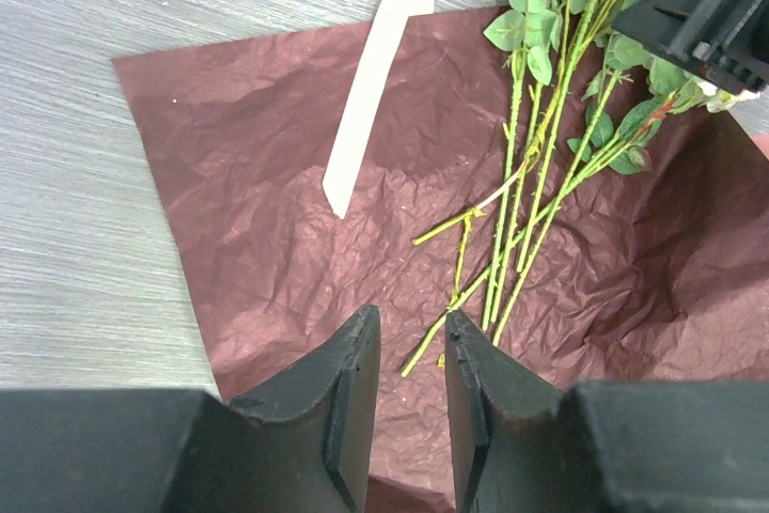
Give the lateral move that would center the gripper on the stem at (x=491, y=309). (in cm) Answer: right 7.1
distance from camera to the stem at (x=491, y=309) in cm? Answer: 42.6
